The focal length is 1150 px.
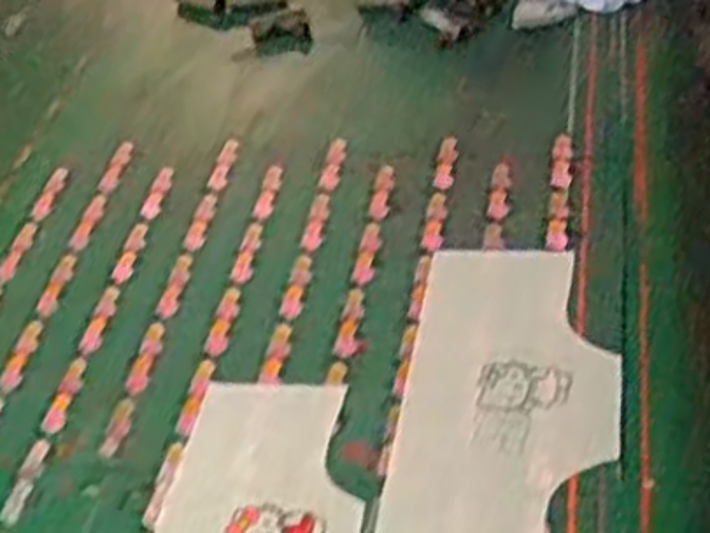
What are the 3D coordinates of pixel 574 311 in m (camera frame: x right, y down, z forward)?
(0.162, 0.033, 0.840)

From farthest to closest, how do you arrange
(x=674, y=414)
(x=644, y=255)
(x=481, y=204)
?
(x=481, y=204) → (x=644, y=255) → (x=674, y=414)

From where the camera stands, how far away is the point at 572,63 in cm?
106.7

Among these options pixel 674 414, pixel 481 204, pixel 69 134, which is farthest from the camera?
pixel 69 134

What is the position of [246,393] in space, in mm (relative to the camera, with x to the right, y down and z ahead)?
(-77, 91, 838)

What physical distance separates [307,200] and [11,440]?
0.299 m

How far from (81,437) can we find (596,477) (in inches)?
14.29

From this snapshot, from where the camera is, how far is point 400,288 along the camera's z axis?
0.886 metres

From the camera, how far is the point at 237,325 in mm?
883

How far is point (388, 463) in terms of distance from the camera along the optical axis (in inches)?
30.22

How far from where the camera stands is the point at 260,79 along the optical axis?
1.127 meters

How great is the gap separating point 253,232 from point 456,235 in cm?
16.9

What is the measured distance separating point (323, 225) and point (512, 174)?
162 mm

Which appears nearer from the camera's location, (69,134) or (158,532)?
(158,532)

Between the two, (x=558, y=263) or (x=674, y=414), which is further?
(x=558, y=263)

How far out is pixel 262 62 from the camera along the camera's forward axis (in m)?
1.150

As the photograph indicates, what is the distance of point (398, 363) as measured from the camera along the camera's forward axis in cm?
84.3

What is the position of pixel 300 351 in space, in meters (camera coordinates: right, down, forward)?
(-0.039, 0.062, 0.856)

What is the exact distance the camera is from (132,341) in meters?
0.898

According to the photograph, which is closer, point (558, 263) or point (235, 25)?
point (558, 263)

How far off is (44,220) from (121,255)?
93mm

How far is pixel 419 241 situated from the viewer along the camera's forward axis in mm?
918

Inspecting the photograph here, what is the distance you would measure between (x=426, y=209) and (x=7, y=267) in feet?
1.134
